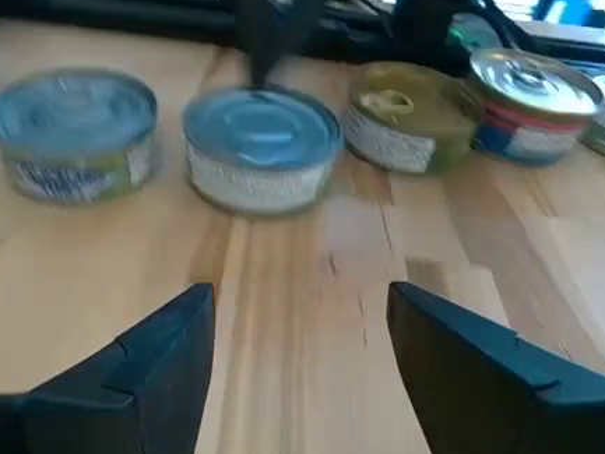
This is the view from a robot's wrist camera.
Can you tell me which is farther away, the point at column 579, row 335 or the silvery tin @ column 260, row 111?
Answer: Farther: the silvery tin @ column 260, row 111
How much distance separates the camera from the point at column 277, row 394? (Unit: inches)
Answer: Depth: 6.7 in.
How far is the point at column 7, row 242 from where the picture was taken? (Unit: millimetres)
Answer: Roughly 201 mm.
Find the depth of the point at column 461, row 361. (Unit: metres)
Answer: Its depth is about 0.076 m.
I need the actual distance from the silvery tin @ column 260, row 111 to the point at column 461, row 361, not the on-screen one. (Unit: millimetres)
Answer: Close to 205 mm.
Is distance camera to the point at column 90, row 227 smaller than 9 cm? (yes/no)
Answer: no
